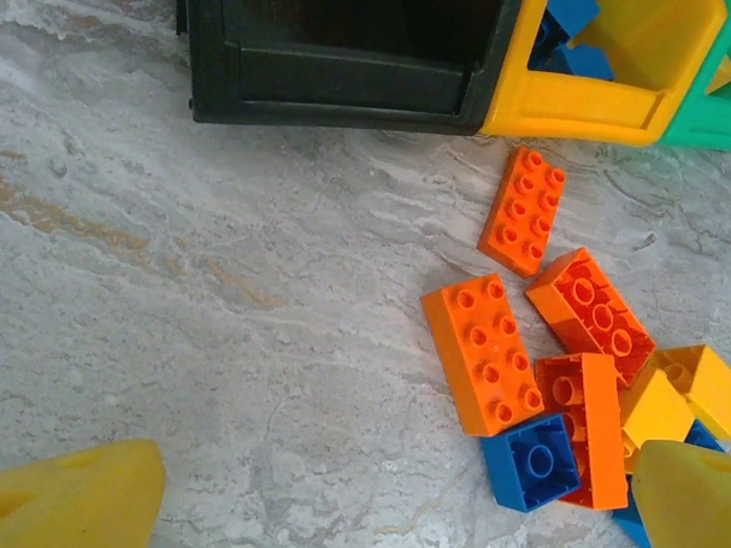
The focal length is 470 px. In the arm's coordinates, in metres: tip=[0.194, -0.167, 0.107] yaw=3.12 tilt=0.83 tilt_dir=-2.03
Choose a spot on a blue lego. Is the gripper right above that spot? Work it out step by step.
Blue lego: at (531, 463)
Where the gripper would land: (290, 449)
Error right in the picture ≈ 0.099 m
Error up in the picture ≈ -0.006 m
Picture right, in the arm's axes = (cos(yaw), sin(yaw)) = (cos(3.12), sin(3.12)) = (-1.000, 0.022)
Picture up, in the arm's axes = (-sin(yaw), cos(yaw)) = (-0.022, -1.000)
Move = error right × picture right + error up × picture up = 0.099 × (-1.000, 0.022) + (-0.006) × (-0.022, -1.000) = (-0.099, 0.008) m
Target = tip + move = (0.194, -0.167) + (-0.099, 0.008) = (0.095, -0.159) m
Distance to move = √((-0.099)² + 0.008²) = 0.099 m
Lined up (within 0.02 m)? 0.099 ≥ 0.02, so no
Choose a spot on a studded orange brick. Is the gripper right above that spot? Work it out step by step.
Studded orange brick: at (576, 384)
Where the gripper would land: (290, 449)
Error right in the picture ≈ 0.120 m
Error up in the picture ≈ 0.027 m
Picture right, in the arm's axes = (cos(yaw), sin(yaw)) = (cos(3.12), sin(3.12)) = (-1.000, 0.022)
Picture up, in the arm's axes = (-sin(yaw), cos(yaw)) = (-0.022, -1.000)
Move = error right × picture right + error up × picture up = 0.120 × (-1.000, 0.022) + 0.027 × (-0.022, -1.000) = (-0.121, -0.024) m
Target = tip + move = (0.194, -0.167) + (-0.121, -0.024) = (0.073, -0.191) m
Distance to move = √((-0.121)² + (-0.024)²) = 0.123 m
Lined up (within 0.02 m)? 0.123 ≥ 0.02, so no
